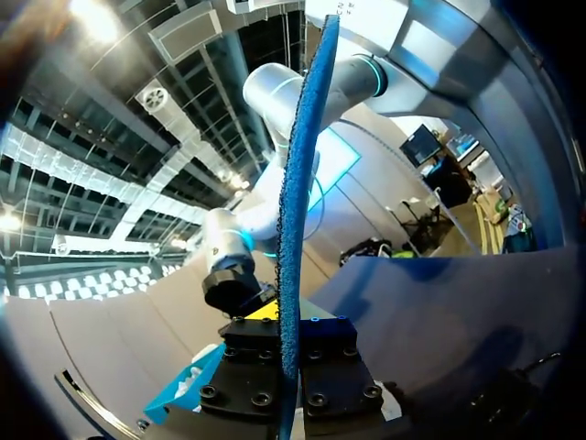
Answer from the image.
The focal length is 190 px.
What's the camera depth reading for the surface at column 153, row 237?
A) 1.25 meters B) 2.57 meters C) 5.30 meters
C

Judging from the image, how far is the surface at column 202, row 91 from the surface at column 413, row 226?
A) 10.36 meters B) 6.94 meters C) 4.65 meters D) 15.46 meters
C

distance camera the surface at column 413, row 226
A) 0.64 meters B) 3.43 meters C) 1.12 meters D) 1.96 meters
D

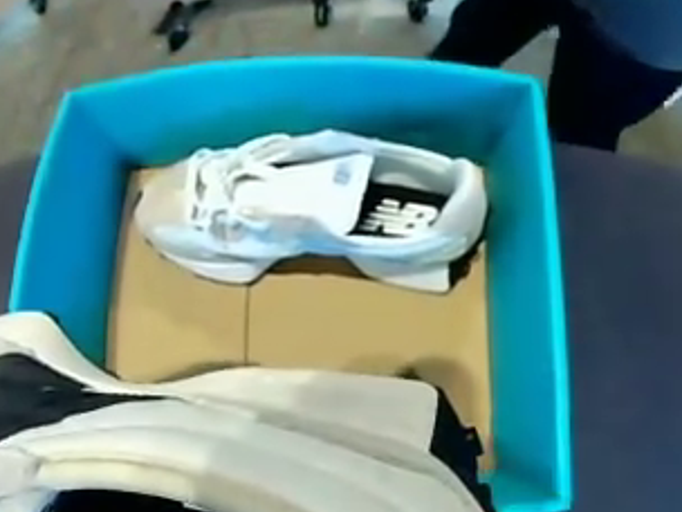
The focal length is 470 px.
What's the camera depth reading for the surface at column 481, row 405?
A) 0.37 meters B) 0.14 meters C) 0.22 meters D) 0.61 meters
A

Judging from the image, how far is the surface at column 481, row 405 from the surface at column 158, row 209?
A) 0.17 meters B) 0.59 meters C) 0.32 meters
C

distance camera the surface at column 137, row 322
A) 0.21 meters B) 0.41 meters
B

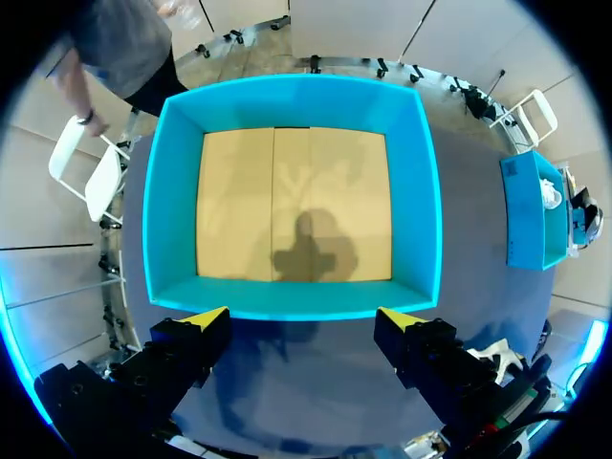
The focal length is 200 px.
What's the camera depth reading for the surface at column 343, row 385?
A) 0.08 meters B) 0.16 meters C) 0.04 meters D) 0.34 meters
D

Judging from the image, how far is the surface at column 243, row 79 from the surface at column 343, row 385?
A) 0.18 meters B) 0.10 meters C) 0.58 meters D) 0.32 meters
C

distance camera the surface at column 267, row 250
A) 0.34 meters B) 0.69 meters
A

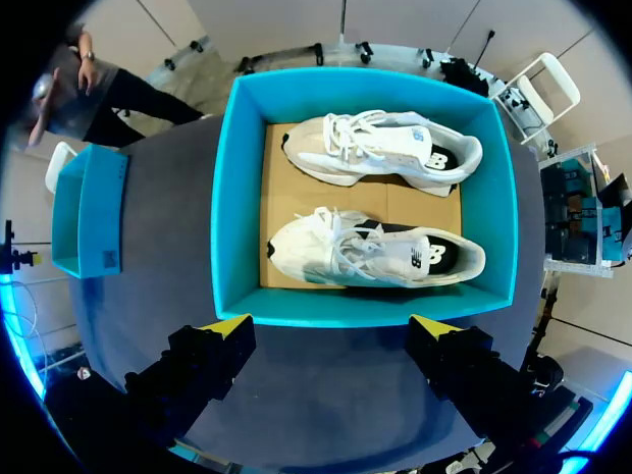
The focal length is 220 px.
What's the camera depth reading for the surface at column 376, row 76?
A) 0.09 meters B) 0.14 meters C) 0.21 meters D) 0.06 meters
C

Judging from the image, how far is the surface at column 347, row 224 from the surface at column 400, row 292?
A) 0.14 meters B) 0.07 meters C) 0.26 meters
A

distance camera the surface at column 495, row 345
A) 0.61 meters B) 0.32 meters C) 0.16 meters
B

